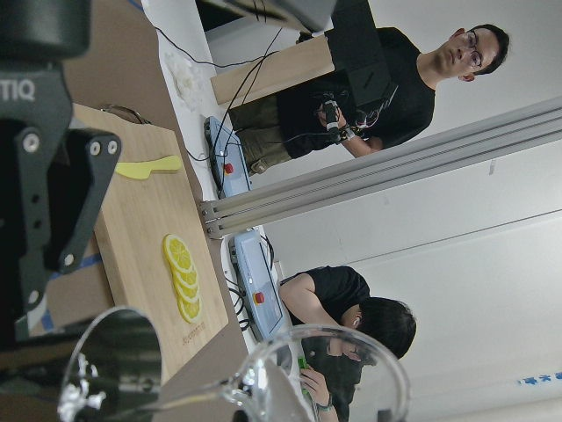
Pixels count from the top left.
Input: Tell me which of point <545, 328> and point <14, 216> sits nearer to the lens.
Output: Point <14, 216>.
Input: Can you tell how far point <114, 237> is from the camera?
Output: 44.6 centimetres.
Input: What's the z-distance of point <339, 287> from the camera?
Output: 145.8 centimetres.
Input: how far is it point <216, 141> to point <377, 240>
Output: 168.6 centimetres.
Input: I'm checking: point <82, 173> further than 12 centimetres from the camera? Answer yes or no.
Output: Yes.
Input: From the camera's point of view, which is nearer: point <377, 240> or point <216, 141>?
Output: Point <216, 141>.
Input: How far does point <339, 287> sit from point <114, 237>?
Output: 111.3 centimetres.
